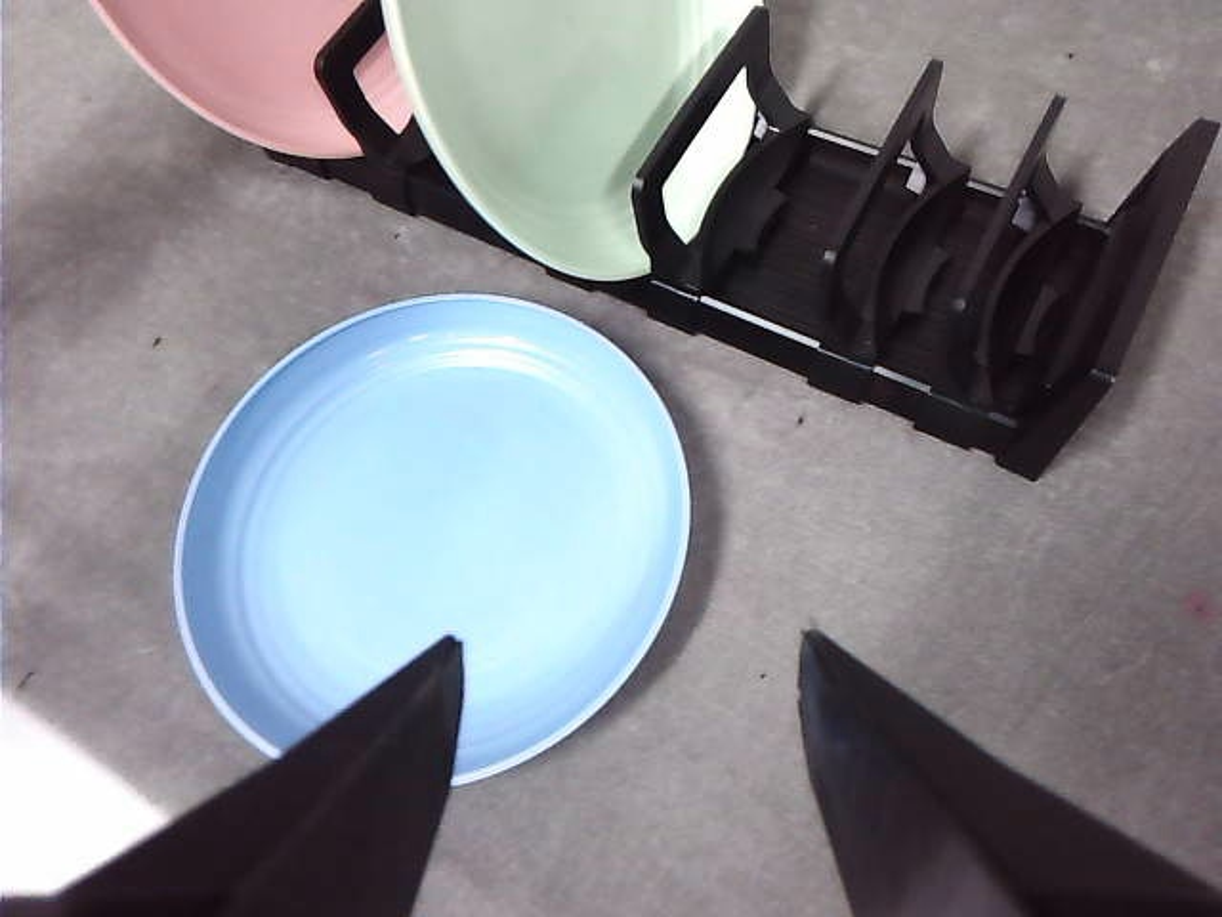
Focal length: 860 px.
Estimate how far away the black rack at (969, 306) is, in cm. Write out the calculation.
Real span ≈ 17.9 cm
Edges: (679, 110), (1142, 309)
Span in pixels = √((1142 − 679)² + (309 − 110)²) = 504 px
Depth = focal length × real span ÷ span in pixels = 860 × 17.9 ÷ 504 = 30.5 cm
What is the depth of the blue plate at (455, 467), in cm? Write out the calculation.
Real span ≈ 19.7 cm
Edges: (187, 495), (680, 571)
Span in pixels = √((680 − 187)² + (571 − 495)²) = 499 px
Depth = focal length × real span ÷ span in pixels = 860 × 19.7 ÷ 499 = 34.0 cm
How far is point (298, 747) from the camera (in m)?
0.090
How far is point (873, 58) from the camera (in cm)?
44.1
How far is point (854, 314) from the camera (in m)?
0.343
